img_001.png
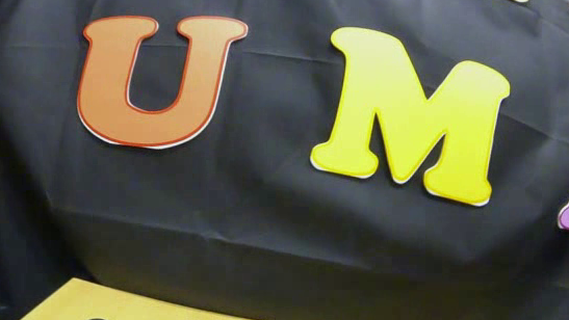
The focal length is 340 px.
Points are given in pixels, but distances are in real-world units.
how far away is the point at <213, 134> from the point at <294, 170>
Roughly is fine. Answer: My estimate is 135 mm.
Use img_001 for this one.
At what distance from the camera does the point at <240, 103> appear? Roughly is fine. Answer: 494 mm.
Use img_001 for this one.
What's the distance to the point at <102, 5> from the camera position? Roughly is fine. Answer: About 487 mm.
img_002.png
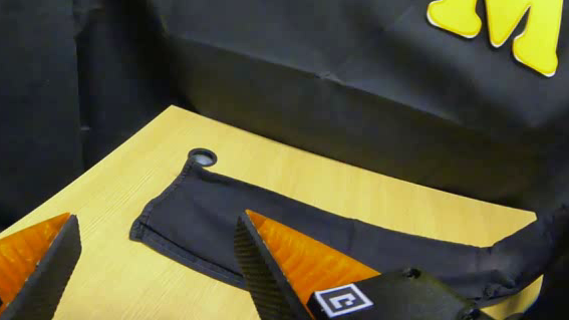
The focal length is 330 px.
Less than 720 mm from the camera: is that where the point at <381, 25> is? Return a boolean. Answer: True
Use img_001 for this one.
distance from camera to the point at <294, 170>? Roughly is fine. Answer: Estimated at 497 mm.
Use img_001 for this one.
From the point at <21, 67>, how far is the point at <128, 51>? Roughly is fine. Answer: Around 227 mm, point to point.
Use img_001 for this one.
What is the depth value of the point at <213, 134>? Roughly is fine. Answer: The depth is 499 mm.
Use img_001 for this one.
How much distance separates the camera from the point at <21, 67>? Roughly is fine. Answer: Somewhere near 466 mm.
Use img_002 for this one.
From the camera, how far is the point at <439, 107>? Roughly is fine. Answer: It's 524 mm away.
